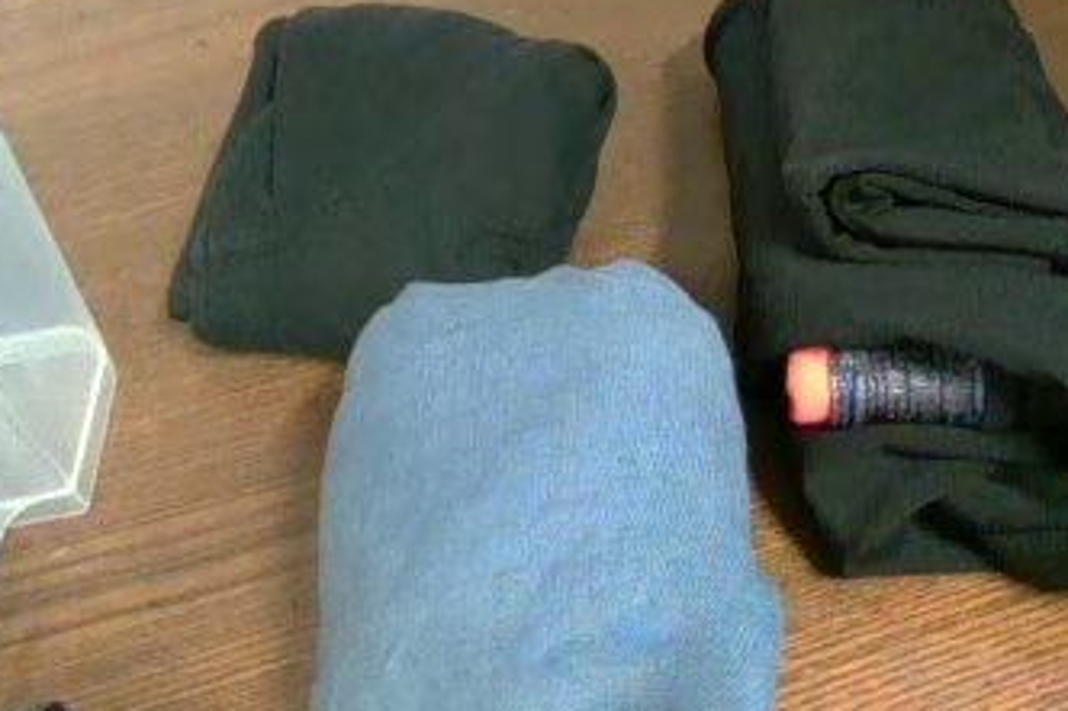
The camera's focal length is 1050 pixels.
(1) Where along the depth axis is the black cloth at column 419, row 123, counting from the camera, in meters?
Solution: The depth is 0.30 meters.
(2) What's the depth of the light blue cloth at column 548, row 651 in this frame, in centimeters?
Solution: The light blue cloth at column 548, row 651 sits about 18 centimeters away.
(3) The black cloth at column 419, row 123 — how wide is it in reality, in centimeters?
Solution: 11 centimeters
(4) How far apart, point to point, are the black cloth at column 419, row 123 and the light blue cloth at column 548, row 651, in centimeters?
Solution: I'd say 17 centimeters.
